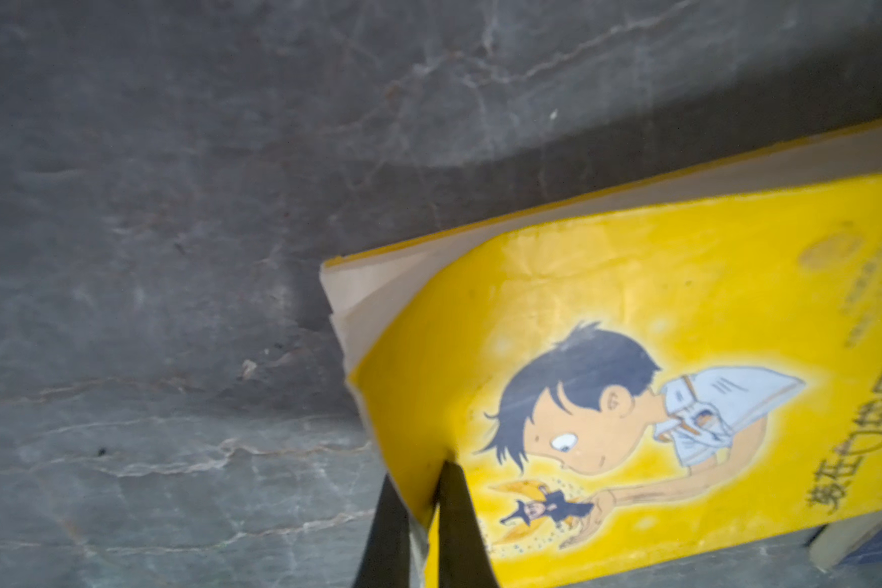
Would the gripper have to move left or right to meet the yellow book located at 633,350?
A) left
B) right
B
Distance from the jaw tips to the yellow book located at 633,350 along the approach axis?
1.2 cm
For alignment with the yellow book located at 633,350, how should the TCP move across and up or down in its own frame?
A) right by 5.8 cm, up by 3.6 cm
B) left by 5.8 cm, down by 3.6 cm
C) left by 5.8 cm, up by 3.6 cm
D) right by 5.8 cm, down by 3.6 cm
A
